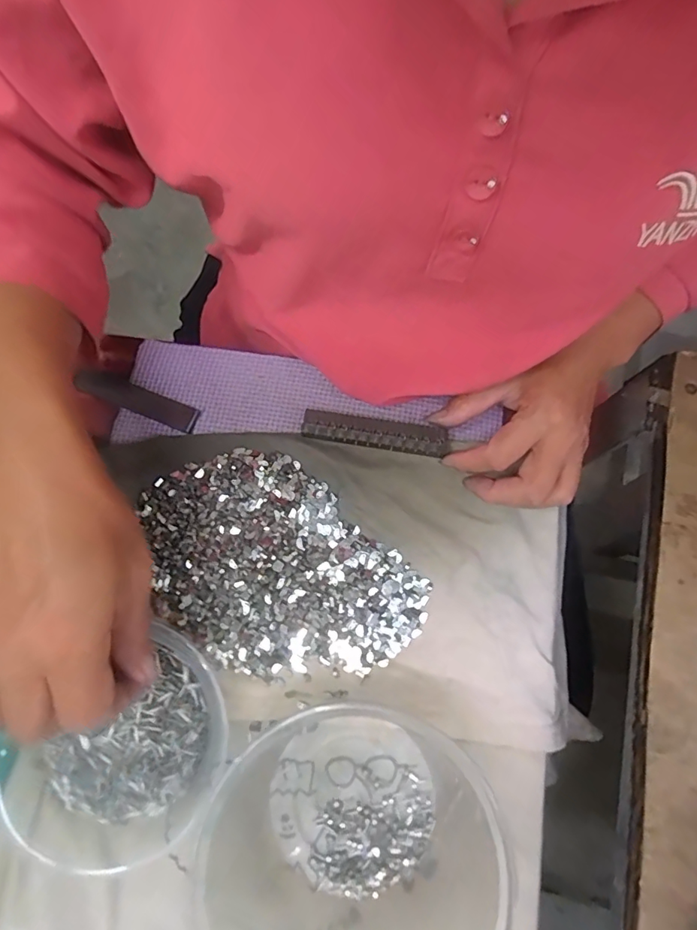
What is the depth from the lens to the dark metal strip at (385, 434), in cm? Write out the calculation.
Opposite edges: (302, 421), (450, 444)
Real size across the line of sight ≈ 10.2 cm
Size in the image = √((450 − 302)² + (444 − 421)²) = 150 px
Focal length ≈ 480 px
Depth = focal length × real size ÷ size in the image = 480 × 10.2 ÷ 150 = 32.6 cm
